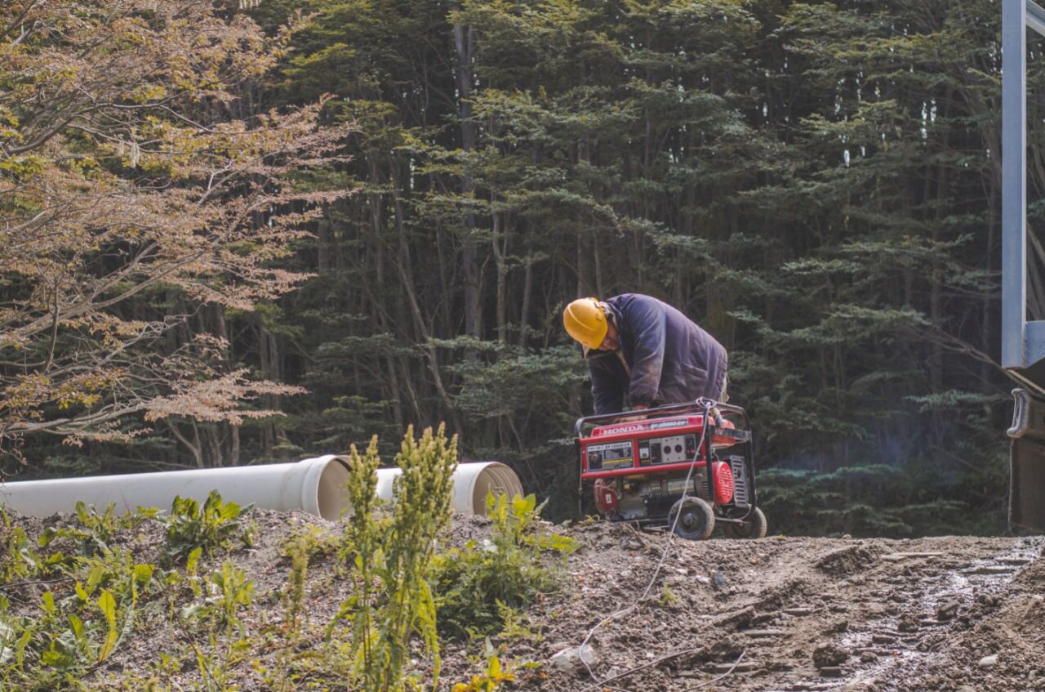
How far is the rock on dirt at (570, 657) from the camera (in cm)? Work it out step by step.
Endpoints: (550, 663), (597, 654)
Real size ≈ 18.9 cm
Size in the image = √((597 - 550)² + (663 - 654)²) = 48 px
Focal length ≈ 2220 px
Distance from the camera = focal length · real size / size in the image = 2220 · 18.9 / 48 = 874.1 cm
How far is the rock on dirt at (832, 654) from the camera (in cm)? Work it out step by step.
Endpoints: (811, 657), (849, 653)
Real size ≈ 13.9 cm
Size in the image = √((849 - 811)² + (657 - 653)²) = 38 px
Distance from the camera = focal length · real size / size in the image = 2220 · 13.9 / 38 = 812.1 cm
